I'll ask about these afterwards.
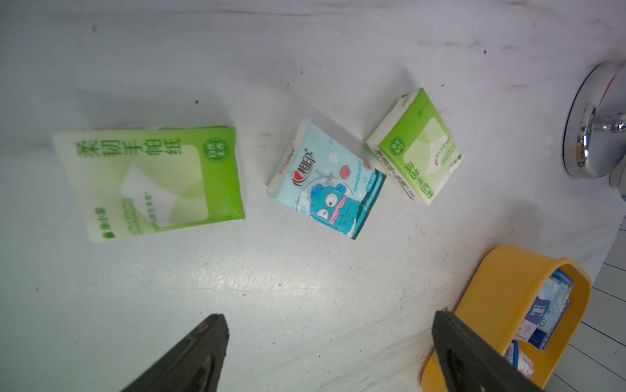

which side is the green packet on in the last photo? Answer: left
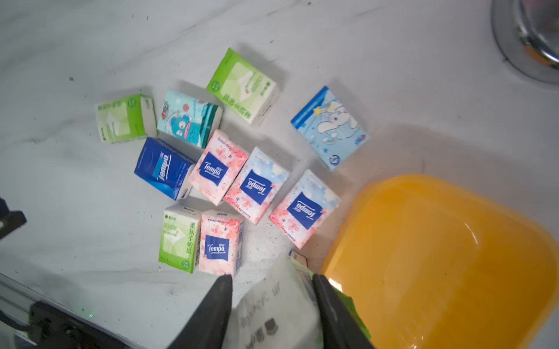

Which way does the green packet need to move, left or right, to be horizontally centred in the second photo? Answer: right
